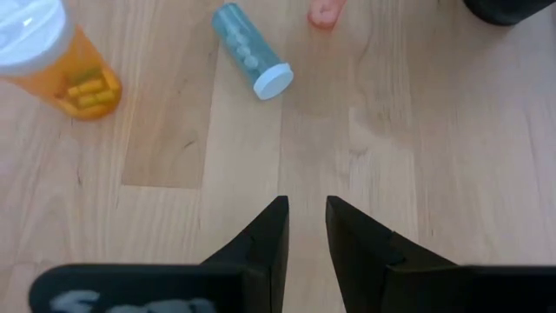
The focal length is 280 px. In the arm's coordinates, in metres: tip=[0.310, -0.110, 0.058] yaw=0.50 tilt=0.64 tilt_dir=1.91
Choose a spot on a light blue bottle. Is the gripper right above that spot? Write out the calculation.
Light blue bottle: pixel (269, 73)
Going straight down, the gripper lands at: (283, 218)
Offset right in the picture: about -0.012 m
Offset up in the picture: about 0.083 m
Picture right, in the arm's axes = (cos(yaw), sin(yaw)) = (cos(0.50), sin(0.50)) = (0.878, 0.479)
Picture up, in the arm's axes = (-sin(yaw), cos(yaw)) = (-0.479, 0.878)
Move = offset right * picture right + offset up * picture up = -0.012 * (0.878, 0.479) + 0.083 * (-0.479, 0.878) = (-0.050, 0.067) m
Goal = tip + move = (0.310, -0.110) + (-0.050, 0.067) = (0.260, -0.043) m
Distance to move = sqrt((-0.050)^2 + 0.067^2) = 0.084 m
Lined up (within 0.02 m)? 0.084 >= 0.02, so no
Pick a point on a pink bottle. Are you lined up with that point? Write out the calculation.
Pink bottle: pixel (323, 20)
Going straight down, the gripper lands at: (283, 218)
Offset right in the picture: about 0.030 m
Offset up in the picture: about 0.144 m
Picture right, in the arm's axes = (cos(yaw), sin(yaw)) = (cos(0.50), sin(0.50)) = (0.878, 0.479)
Picture up, in the arm's axes = (-sin(yaw), cos(yaw)) = (-0.479, 0.878)
Move = offset right * picture right + offset up * picture up = 0.030 * (0.878, 0.479) + 0.144 * (-0.479, 0.878) = (-0.043, 0.141) m
Goal = tip + move = (0.310, -0.110) + (-0.043, 0.141) = (0.267, 0.031) m
Distance to move = sqrt((-0.043)^2 + 0.141^2) = 0.147 m
Lined up (within 0.02 m)? 0.147 >= 0.02, so no
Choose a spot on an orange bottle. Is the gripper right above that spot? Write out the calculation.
Orange bottle: pixel (53, 63)
Going straight down, the gripper lands at: (283, 218)
Offset right in the picture: about -0.107 m
Offset up in the picture: about 0.058 m
Picture right, in the arm's axes = (cos(yaw), sin(yaw)) = (cos(0.50), sin(0.50)) = (0.878, 0.479)
Picture up, in the arm's axes = (-sin(yaw), cos(yaw)) = (-0.479, 0.878)
Move = offset right * picture right + offset up * picture up = -0.107 * (0.878, 0.479) + 0.058 * (-0.479, 0.878) = (-0.122, 0.000) m
Goal = tip + move = (0.310, -0.110) + (-0.122, 0.000) = (0.188, -0.110) m
Distance to move = sqrt((-0.122)^2 + 0.000^2) = 0.122 m
Lined up (within 0.02 m)? 0.122 >= 0.02, so no
